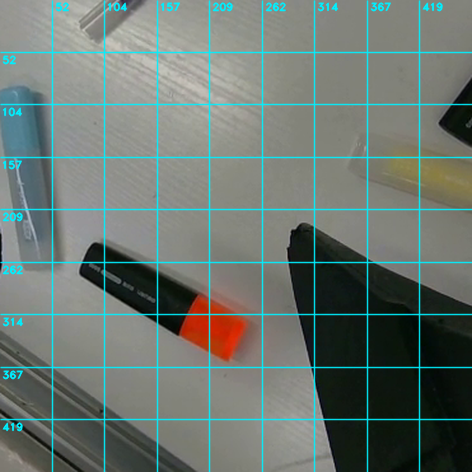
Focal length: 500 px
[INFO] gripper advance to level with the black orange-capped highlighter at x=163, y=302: 5 centimeters
